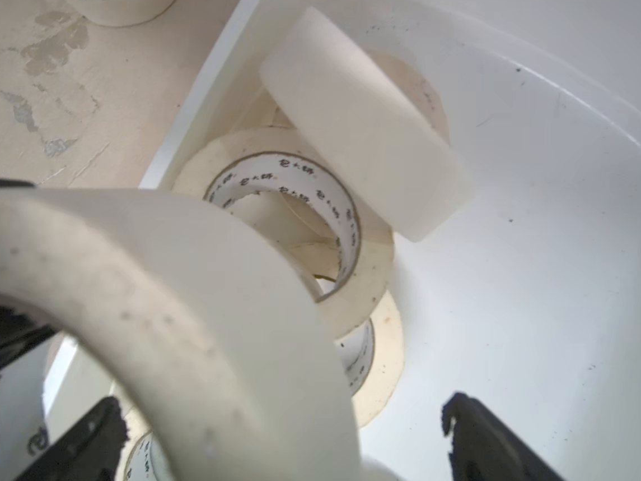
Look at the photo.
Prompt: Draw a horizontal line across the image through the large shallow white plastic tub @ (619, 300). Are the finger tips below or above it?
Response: below

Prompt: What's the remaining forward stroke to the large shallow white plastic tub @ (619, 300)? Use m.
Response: 0.15

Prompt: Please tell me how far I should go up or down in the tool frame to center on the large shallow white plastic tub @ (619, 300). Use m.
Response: down 0.09

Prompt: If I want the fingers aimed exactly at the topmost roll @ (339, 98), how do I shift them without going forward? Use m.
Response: right 0.02 and up 0.06

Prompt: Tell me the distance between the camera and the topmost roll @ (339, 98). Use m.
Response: 0.15

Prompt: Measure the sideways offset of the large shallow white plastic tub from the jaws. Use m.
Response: right 0.23

